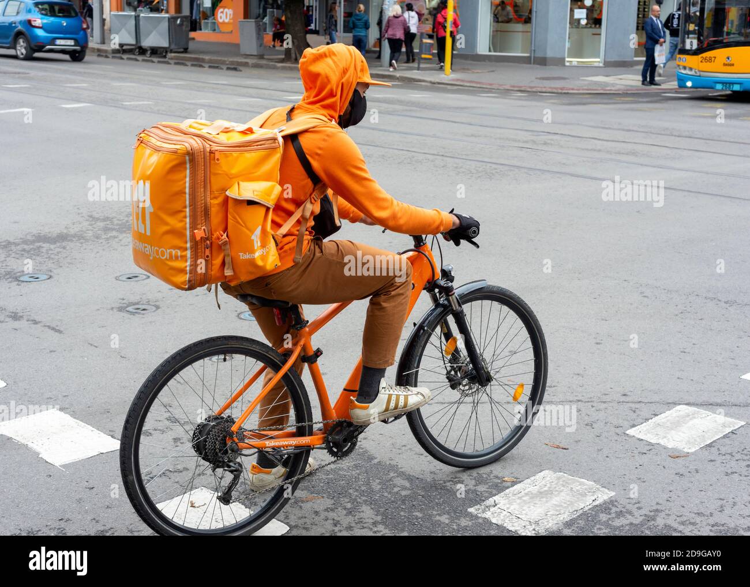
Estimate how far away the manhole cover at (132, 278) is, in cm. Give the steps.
Endpoints: (115, 277), (149, 277)
True span ≈ 26.1 cm
Span in pixels = 149 − 115 = 34 px
Focal length ≈ 910 px
Depth = focal length × true span / span in pixels = 910 × 26.1 / 34 = 698.6 cm
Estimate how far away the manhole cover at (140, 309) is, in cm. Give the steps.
Endpoints: (123, 309), (157, 308)
True span ≈ 23.9 cm
Span in pixels = √((157 − 123)² + (309 − 308)²) = 34 px
Depth = focal length × true span / span in pixels = 910 × 23.9 / 34 = 639.7 cm
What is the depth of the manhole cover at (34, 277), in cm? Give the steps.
Endpoints: (17, 278), (50, 277)
True span ≈ 25.2 cm
Span in pixels = √((50 − 17)² + (278 − 277)²) = 33 px
Depth = focal length × true span / span in pixels = 910 × 25.2 / 33 = 694.9 cm
